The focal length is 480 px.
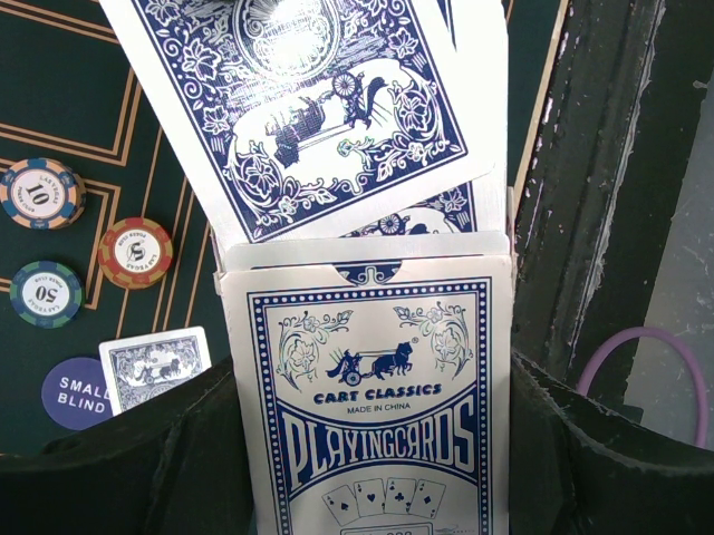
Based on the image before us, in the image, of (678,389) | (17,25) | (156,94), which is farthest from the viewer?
(678,389)

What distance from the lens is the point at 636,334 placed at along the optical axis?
1.063 feet

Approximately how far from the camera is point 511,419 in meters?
0.111

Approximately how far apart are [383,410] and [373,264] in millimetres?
31

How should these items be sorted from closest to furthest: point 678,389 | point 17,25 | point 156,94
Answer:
point 156,94 → point 17,25 → point 678,389

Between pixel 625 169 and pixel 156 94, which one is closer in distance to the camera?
pixel 156 94

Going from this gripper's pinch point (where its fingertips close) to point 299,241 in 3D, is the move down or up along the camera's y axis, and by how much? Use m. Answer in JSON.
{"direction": "up", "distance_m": 0.031}

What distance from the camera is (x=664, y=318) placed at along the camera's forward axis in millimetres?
324

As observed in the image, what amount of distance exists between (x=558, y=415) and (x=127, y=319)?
299 millimetres

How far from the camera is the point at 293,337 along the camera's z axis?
0.108 m

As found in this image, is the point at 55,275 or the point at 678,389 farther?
the point at 678,389

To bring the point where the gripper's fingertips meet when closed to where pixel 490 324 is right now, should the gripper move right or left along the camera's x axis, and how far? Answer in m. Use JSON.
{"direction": "right", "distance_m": 0.022}

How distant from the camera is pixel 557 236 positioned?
1.055 ft

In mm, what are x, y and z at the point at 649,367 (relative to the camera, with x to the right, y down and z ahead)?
(214, 73, 326)

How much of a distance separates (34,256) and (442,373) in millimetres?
301

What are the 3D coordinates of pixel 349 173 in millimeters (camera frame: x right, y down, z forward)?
(-1, -20, 104)

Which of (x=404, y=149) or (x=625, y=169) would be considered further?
(x=625, y=169)

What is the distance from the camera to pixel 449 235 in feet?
0.344

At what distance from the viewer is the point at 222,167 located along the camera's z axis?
0.104m

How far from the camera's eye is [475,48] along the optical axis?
100 mm

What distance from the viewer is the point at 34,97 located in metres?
0.308

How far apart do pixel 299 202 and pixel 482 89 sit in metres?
0.046

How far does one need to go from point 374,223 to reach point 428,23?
4.3cm

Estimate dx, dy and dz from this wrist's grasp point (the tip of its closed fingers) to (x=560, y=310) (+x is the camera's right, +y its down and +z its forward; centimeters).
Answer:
(13.6, 0.5, 17.7)

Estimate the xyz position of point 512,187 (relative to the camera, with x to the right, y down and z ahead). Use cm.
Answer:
(9.9, -5.1, 29.5)

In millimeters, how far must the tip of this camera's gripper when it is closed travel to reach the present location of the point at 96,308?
241

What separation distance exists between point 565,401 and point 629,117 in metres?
0.302
